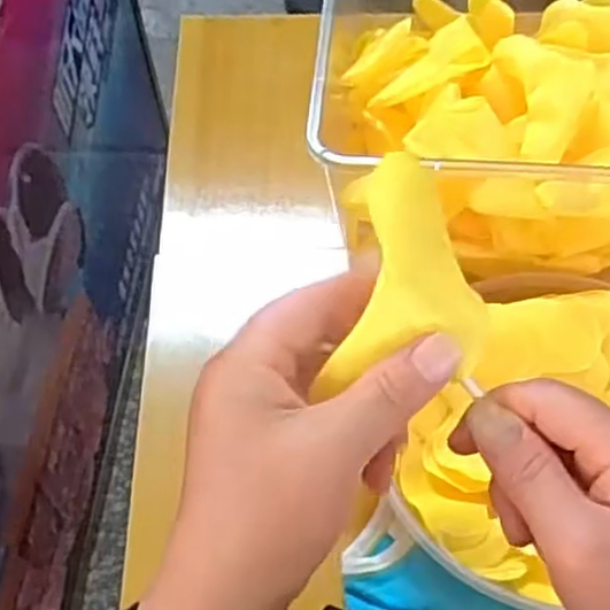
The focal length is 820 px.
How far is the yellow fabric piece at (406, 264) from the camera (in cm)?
30.1
